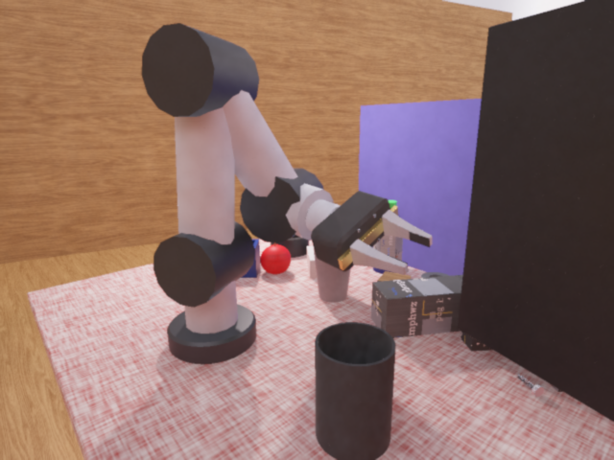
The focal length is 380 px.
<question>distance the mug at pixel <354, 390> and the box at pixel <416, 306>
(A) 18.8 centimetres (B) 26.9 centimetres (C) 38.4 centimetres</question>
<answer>(B) 26.9 centimetres</answer>
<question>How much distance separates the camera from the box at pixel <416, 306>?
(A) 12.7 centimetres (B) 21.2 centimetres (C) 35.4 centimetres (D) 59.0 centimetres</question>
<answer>(D) 59.0 centimetres</answer>
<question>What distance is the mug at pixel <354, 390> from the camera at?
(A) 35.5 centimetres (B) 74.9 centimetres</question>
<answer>(A) 35.5 centimetres</answer>
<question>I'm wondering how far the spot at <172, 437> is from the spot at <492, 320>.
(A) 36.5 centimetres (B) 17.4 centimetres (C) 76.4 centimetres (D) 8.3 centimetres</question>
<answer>(A) 36.5 centimetres</answer>
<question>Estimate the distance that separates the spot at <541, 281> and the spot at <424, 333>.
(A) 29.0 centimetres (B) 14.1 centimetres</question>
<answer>(A) 29.0 centimetres</answer>
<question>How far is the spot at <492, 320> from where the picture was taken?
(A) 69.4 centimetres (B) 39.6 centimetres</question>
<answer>(B) 39.6 centimetres</answer>
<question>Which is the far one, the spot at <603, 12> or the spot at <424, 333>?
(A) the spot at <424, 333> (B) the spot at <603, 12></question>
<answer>(A) the spot at <424, 333></answer>
